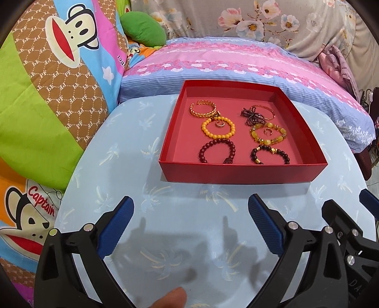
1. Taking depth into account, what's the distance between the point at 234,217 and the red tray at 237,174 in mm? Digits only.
55
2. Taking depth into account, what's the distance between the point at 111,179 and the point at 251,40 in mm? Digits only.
1203
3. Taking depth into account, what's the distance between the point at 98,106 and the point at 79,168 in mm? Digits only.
159
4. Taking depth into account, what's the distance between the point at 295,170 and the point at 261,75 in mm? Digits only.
348
